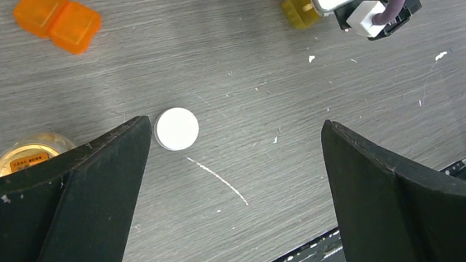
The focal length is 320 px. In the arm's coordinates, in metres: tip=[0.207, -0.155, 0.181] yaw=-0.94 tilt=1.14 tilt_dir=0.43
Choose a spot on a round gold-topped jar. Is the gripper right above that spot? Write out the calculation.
Round gold-topped jar: pixel (26, 156)
Where the gripper would land: (167, 139)
Gap right in the picture ≈ -0.093 m
Gap up in the picture ≈ -0.016 m
Picture right, in the arm's axes = (cos(yaw), sin(yaw)) = (cos(-0.94), sin(-0.94)) = (0.590, -0.808)
Picture up, in the arm's axes = (-sin(yaw), cos(yaw)) = (0.808, 0.590)
Move = gap right × picture right + gap up × picture up = -0.093 × (0.590, -0.808) + (-0.016) × (0.808, 0.590) = (-0.068, 0.066) m
Target = tip + move = (0.207, -0.155) + (-0.068, 0.066) = (0.139, -0.089) m
Distance to move = √((-0.068)² + 0.066²) = 0.095 m
Lined up (within 0.02 m)? 0.095 ≥ 0.02, so no
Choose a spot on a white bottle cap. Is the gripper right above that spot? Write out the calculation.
White bottle cap: pixel (176, 128)
Where the gripper would land: (167, 139)
Gap right in the picture ≈ 0.008 m
Gap up in the picture ≈ 0.010 m
Picture right, in the arm's axes = (cos(yaw), sin(yaw)) = (cos(-0.94), sin(-0.94)) = (0.590, -0.808)
Picture up, in the arm's axes = (-sin(yaw), cos(yaw)) = (0.808, 0.590)
Move = gap right × picture right + gap up × picture up = 0.008 × (0.590, -0.808) + 0.010 × (0.808, 0.590) = (0.013, -0.001) m
Target = tip + move = (0.207, -0.155) + (0.013, -0.001) = (0.220, -0.156) m
Distance to move = √(0.013² + (-0.001)²) = 0.013 m
Lined up (within 0.02 m)? 0.013 < 0.02, so yes
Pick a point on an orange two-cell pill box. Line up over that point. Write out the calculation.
Orange two-cell pill box: pixel (57, 21)
Where the gripper would land: (167, 139)
Gap right in the picture ≈ -0.097 m
Gap up in the picture ≈ 0.092 m
Picture right, in the arm's axes = (cos(yaw), sin(yaw)) = (cos(-0.94), sin(-0.94)) = (0.590, -0.808)
Picture up, in the arm's axes = (-sin(yaw), cos(yaw)) = (0.808, 0.590)
Move = gap right × picture right + gap up × picture up = -0.097 × (0.590, -0.808) + 0.092 × (0.808, 0.590) = (0.017, 0.133) m
Target = tip + move = (0.207, -0.155) + (0.017, 0.133) = (0.224, -0.022) m
Distance to move = √(0.017² + 0.133²) = 0.134 m
Lined up before moving (within 0.02 m)? 0.134 ≥ 0.02, so no
